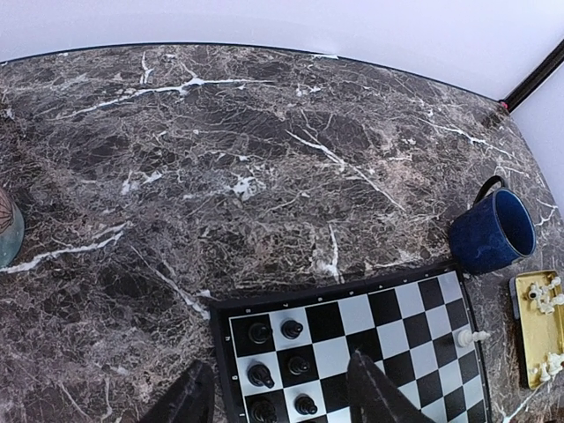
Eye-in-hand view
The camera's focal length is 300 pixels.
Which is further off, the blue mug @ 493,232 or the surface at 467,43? surface at 467,43
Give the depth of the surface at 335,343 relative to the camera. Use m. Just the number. 0.238
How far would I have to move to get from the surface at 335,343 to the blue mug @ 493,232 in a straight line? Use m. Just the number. 0.205
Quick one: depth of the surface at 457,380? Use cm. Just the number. 24.4
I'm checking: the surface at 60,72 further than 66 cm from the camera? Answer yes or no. no
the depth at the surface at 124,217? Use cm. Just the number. 25.7
